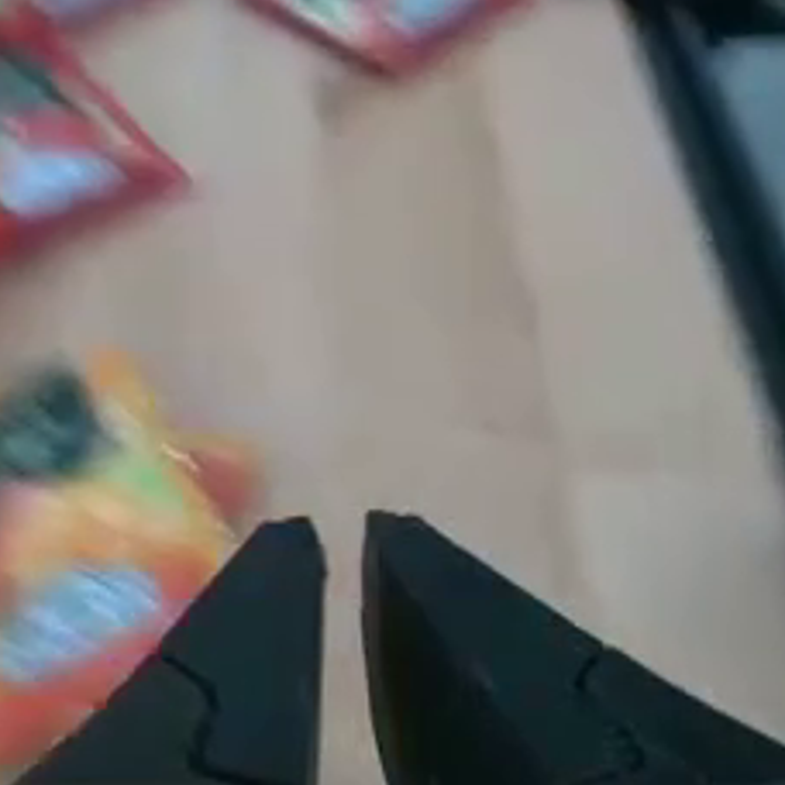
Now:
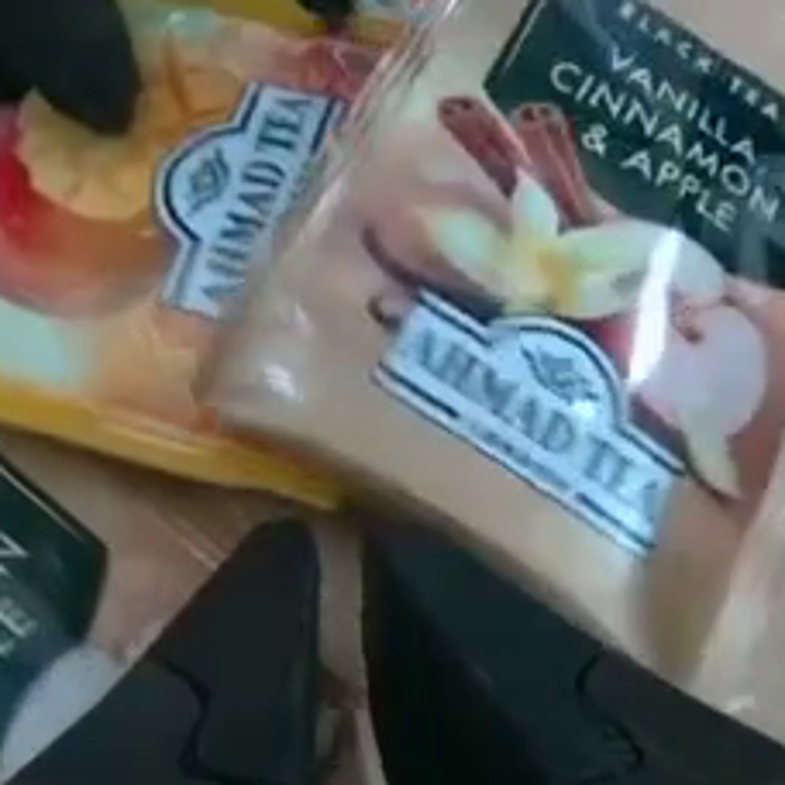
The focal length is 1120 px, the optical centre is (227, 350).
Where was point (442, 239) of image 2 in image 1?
hidden
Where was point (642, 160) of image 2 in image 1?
hidden
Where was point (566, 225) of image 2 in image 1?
hidden
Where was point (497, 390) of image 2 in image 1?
hidden
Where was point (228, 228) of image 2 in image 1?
hidden
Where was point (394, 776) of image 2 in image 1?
on the gripper
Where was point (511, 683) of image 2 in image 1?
on the gripper
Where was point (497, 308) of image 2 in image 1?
hidden
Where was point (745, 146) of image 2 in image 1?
hidden
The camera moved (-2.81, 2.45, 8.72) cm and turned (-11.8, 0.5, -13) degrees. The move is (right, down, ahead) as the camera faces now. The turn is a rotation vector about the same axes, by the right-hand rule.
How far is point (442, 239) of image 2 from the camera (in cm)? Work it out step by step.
Match in image 1: hidden, so can't triangulate
Depth ≈ 11.4 cm
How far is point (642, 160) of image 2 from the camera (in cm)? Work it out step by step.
Match in image 1: hidden, so can't triangulate
Depth ≈ 12.1 cm
